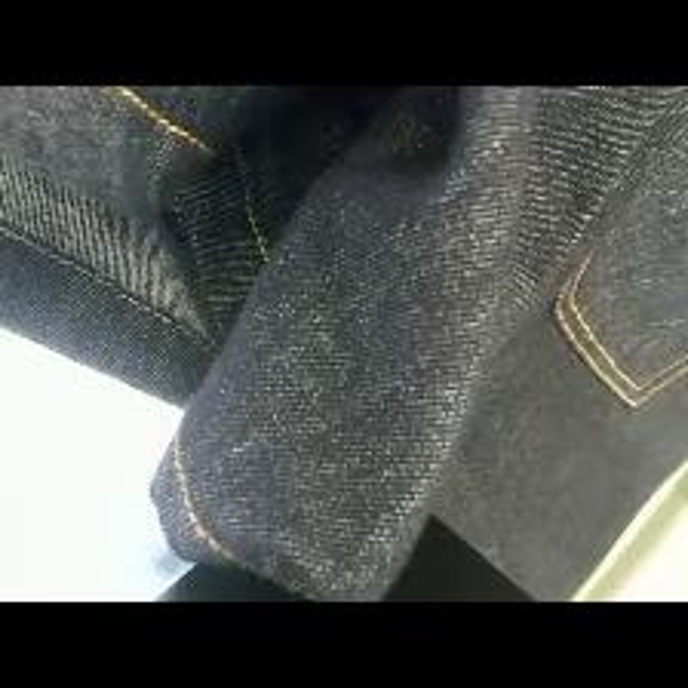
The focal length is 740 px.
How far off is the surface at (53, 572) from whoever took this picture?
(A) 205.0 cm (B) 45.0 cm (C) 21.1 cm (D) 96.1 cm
(C)
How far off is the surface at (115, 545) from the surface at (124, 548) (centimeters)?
0.3 cm
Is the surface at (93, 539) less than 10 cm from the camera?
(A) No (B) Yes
(A)
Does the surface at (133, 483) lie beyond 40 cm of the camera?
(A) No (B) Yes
(A)
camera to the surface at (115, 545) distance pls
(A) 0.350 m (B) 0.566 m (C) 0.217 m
(C)
